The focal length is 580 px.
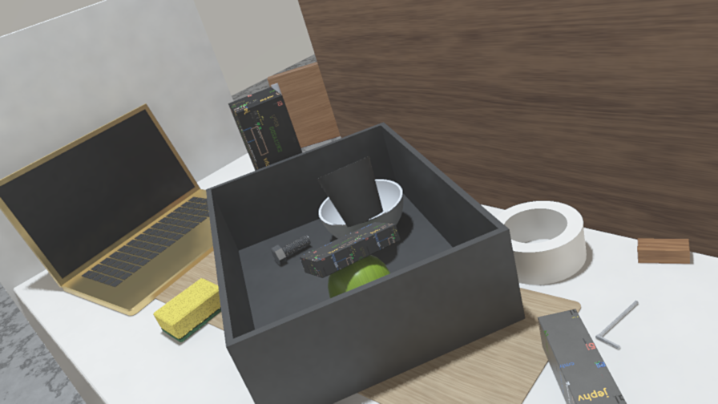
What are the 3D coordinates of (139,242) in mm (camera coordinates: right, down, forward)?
(-400, 74, 1054)

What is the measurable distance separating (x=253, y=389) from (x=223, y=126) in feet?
2.708

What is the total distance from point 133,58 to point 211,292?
57.7 cm

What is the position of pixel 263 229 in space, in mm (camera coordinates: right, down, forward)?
(-156, 45, 940)

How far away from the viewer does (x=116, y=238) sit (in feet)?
3.503

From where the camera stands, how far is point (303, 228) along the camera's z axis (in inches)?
37.26

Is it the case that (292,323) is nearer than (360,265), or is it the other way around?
(292,323)

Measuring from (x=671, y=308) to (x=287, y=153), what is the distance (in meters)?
0.584

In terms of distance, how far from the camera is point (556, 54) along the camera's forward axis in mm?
969

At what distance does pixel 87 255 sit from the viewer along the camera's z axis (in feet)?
3.375

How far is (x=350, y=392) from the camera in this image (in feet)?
1.996

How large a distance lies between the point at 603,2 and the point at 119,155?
34.47 inches

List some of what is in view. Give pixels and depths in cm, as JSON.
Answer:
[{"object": "cup", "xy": [353, 191], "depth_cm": 75.1}, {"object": "hex key", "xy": [613, 324], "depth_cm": 59.6}, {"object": "sponge", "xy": [189, 310], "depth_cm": 77.5}, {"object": "block", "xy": [663, 251], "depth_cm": 64.8}]

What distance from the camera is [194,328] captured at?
2.570 feet

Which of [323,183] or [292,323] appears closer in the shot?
[292,323]

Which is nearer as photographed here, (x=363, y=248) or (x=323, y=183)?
(x=363, y=248)

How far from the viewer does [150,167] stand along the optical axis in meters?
1.132

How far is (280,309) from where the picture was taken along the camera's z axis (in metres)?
0.773
